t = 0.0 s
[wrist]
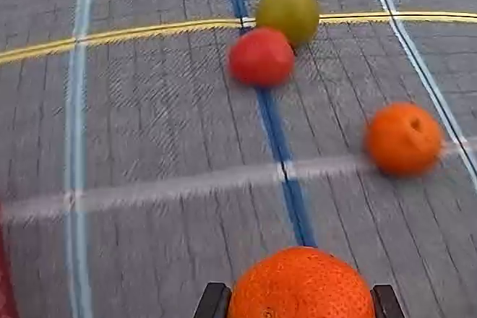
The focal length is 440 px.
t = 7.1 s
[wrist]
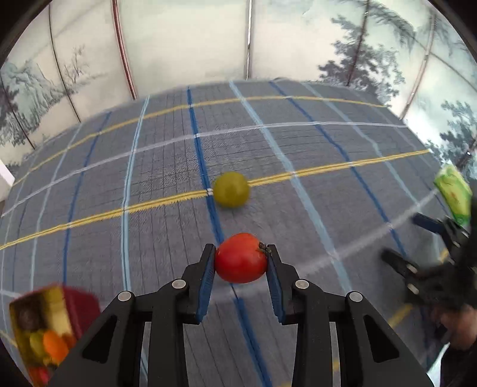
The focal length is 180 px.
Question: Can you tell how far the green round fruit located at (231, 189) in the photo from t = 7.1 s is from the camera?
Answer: 17.0 centimetres

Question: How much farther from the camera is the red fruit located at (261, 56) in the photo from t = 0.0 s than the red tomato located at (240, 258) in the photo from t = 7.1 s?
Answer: 11.7 centimetres

